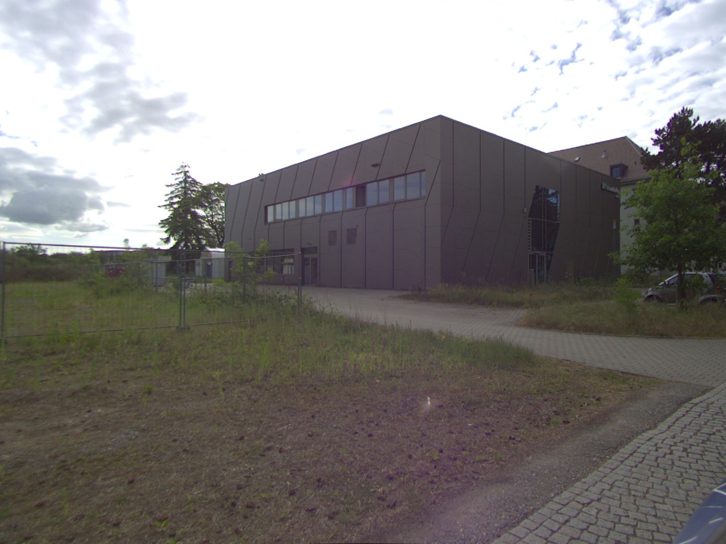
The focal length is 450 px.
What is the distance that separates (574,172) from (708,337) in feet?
97.4

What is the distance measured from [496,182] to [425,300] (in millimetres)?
13112

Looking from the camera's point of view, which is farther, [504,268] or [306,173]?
[306,173]

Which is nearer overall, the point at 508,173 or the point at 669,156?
the point at 508,173

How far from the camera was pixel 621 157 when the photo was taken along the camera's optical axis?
5785cm

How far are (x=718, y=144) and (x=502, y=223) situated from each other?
3165cm

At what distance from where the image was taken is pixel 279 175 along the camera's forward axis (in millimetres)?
39526

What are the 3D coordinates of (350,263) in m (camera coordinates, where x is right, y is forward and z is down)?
(-0.85, 31.97, -0.57)

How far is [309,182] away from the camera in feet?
118

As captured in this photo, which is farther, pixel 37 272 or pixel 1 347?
pixel 37 272

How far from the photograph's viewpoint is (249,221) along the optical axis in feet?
144

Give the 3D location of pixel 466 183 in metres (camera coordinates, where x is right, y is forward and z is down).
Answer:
(6.28, 27.32, -5.20)

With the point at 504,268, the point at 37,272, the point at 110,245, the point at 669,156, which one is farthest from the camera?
the point at 37,272

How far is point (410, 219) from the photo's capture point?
2758 cm

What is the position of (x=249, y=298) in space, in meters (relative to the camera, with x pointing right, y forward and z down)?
(-3.80, 15.15, 0.86)

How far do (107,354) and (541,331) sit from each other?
367 inches

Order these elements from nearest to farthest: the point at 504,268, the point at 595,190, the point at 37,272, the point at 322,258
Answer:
the point at 504,268 < the point at 322,258 < the point at 595,190 < the point at 37,272

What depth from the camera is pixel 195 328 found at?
11061 mm

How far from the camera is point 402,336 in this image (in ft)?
30.3

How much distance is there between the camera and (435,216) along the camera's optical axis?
26.0m

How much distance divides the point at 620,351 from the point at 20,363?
10296 millimetres

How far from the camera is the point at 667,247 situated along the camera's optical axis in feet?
45.3

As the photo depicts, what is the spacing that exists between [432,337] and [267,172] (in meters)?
34.6
